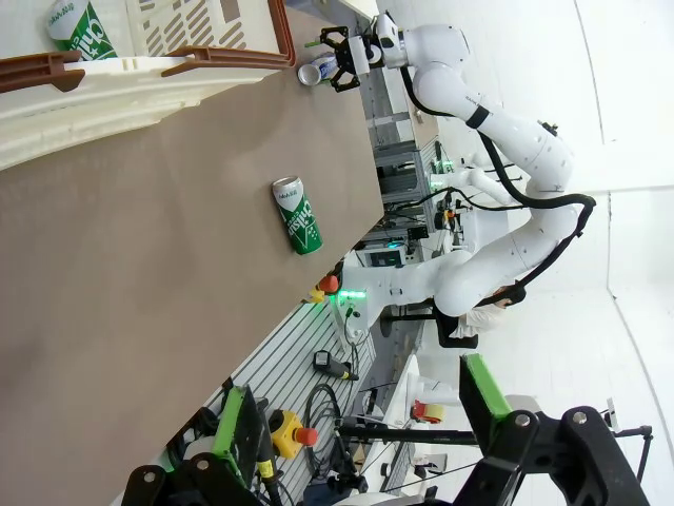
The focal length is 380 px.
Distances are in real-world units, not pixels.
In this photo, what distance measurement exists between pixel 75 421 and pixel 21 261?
16.1 centimetres

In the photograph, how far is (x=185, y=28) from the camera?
330 millimetres

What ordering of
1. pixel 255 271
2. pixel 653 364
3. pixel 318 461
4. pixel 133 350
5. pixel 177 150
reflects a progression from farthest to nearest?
pixel 653 364 → pixel 318 461 → pixel 255 271 → pixel 177 150 → pixel 133 350

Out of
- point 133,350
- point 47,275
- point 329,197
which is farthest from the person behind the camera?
point 329,197

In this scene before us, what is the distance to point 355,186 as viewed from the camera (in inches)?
38.89

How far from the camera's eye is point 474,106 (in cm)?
65.9

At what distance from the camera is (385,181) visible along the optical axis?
3358 mm

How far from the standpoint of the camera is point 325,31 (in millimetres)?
684

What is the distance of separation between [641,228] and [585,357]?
5.831 feet

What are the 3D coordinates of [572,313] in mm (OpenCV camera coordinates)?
(2819, 497, 4117)

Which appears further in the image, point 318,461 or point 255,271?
point 318,461

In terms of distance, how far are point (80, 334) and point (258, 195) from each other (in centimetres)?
35.7

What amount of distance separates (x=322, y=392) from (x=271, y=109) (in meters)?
0.77

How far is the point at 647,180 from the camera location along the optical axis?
10.921ft

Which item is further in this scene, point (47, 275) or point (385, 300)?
point (385, 300)

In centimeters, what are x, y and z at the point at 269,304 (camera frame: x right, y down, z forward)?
(-12.5, 5.1, 61.6)

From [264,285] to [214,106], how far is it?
0.29m

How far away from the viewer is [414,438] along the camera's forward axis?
0.85m

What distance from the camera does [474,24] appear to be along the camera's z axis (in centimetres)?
338.7

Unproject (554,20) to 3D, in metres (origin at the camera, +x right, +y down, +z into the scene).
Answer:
(2.264, -2.726, 3.008)

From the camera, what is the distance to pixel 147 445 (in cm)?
36.9

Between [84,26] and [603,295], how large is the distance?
5.29m
